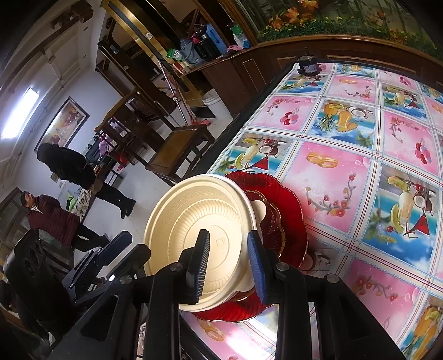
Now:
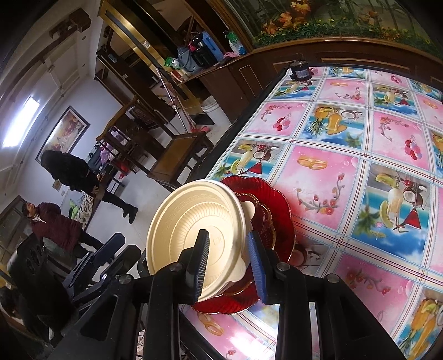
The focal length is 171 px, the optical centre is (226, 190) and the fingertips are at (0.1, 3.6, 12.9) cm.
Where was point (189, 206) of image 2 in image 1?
[190, 203]
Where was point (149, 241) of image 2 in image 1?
[146, 239]
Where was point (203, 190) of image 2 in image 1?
[206, 186]
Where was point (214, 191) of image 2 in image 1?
[220, 187]
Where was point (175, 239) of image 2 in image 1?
[175, 238]
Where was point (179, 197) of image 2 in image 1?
[179, 192]
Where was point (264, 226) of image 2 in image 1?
[272, 226]
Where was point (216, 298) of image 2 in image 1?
[220, 305]
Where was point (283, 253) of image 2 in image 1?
[291, 257]
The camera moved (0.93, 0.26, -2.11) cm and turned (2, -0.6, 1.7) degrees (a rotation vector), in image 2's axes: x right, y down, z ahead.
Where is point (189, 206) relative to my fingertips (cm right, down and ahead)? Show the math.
Match in image 1: (190, 203)
Lens distortion: small
Without the rotation = (190, 203) rotated by (-2, 0.6, -1.7) degrees = (192, 210)
Disparity in y = 210 - 206 = 4 px, too small to triangulate
Depth by eye ≈ 23.8 cm
Right of the camera = (x - centre x) × depth / focal length = (189 - 226) × 23.8 / 171 = -5.1 cm
Down from the camera = (y - centre y) × depth / focal length = (206 - 190) × 23.8 / 171 = 2.2 cm
Offset = (right, down, depth) - fingertips = (-5.1, 2.2, 23.8) - (0.1, 3.6, 12.9) = (-5.2, -1.4, 10.9) cm
Is that point where the fingertips would close? no
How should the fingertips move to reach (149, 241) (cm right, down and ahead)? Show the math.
Match in image 1: (146, 239)
Lens distortion: too large to triangulate
Depth by eye ≈ 21.5 cm
Right of the camera ≈ -10.8 cm
Down from the camera ≈ 7.1 cm
Offset = (right, down, depth) - fingertips = (-10.8, 7.1, 21.5) - (0.1, 3.6, 12.9) = (-10.9, 3.5, 8.6) cm
Is that point where the fingertips would close? no
